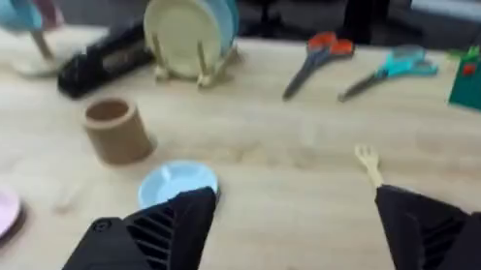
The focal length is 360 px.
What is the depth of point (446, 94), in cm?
53.4
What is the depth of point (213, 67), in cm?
51.2
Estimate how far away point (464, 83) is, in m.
0.553
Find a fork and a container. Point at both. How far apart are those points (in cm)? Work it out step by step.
Fork: pixel (367, 164), depth ≈ 41.1 cm
Container: pixel (117, 128), depth ≈ 36.8 cm
Difference in the image plane ≈ 27.0 cm
Depth difference = 41.1 − 36.8 = 4.3 cm
Straight-line distance = √(difference in the image plane² + depth difference²) = √(27.0² + 4.3²) = 27.3 cm
